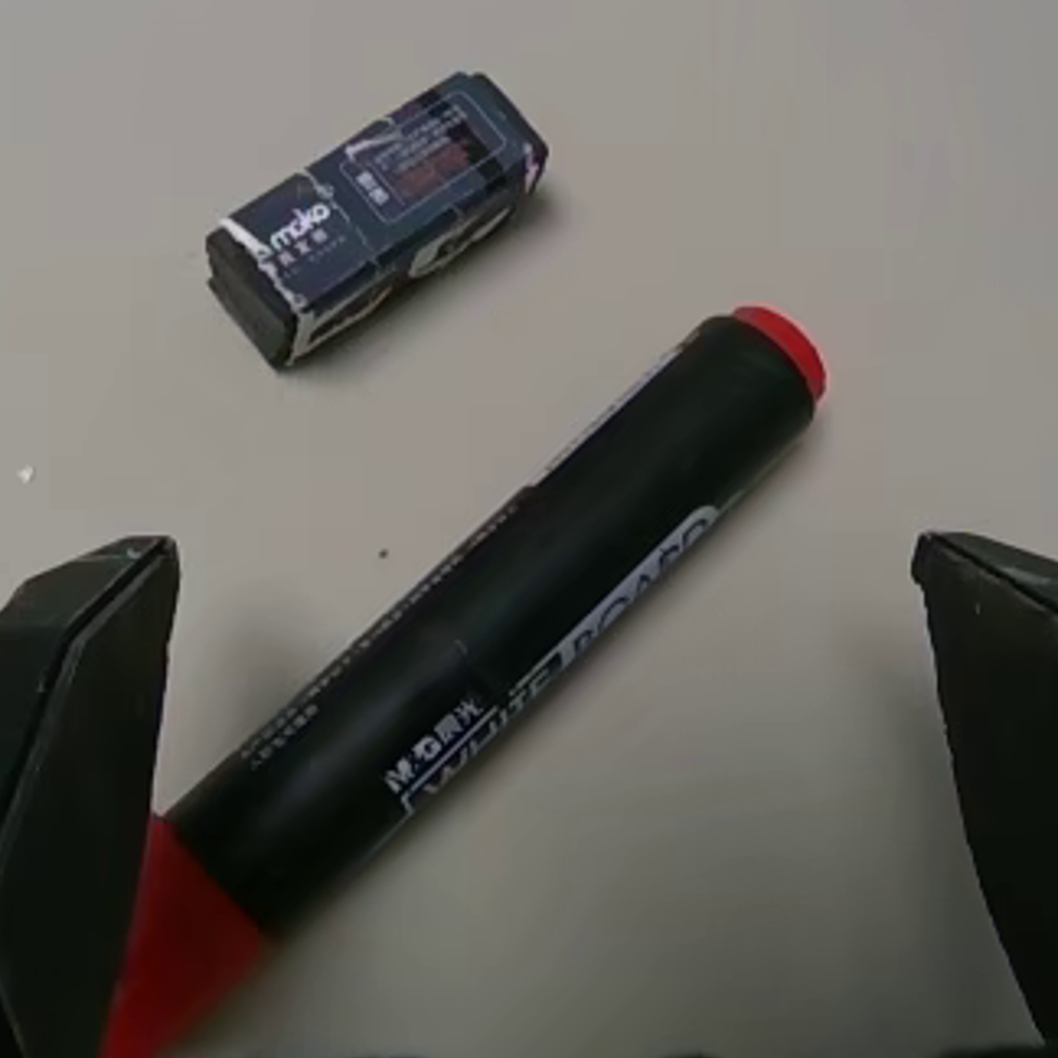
What is the length of the block located at (373, 217) at its widest or tallest, whichever is longer? Answer: 4.5cm
How far back from the lens is the block located at (373, 217)? Answer: 15.6cm
How broad is the block located at (373, 217)? Answer: 1.9cm
Give me the range from the camera to the marker located at (497, 595). Answer: 14.3cm
